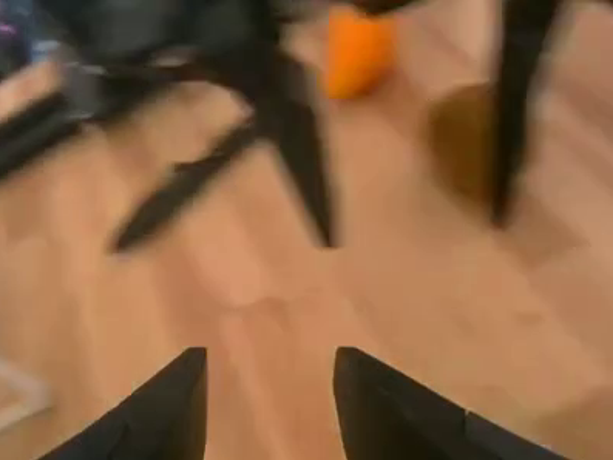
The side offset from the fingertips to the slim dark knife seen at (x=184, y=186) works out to 5.2 centimeters to the left.
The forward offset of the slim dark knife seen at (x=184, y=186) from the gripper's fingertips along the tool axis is 32.5 centimeters.
